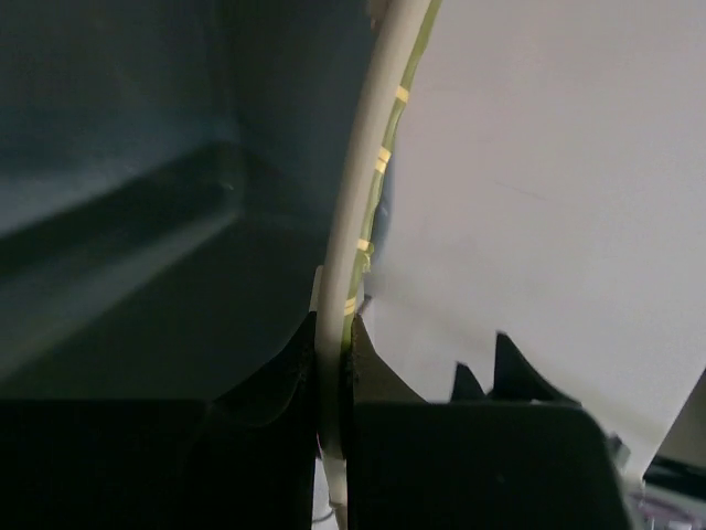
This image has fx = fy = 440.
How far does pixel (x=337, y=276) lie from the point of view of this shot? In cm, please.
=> About 10.2cm from the camera.
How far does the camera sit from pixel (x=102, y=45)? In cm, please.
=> I'd estimate 24.1cm.
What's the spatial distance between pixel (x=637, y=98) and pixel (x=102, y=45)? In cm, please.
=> They're about 55.5cm apart.
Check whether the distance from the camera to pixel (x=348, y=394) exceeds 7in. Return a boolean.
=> False
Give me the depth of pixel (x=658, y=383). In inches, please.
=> I'd say 26.9in.
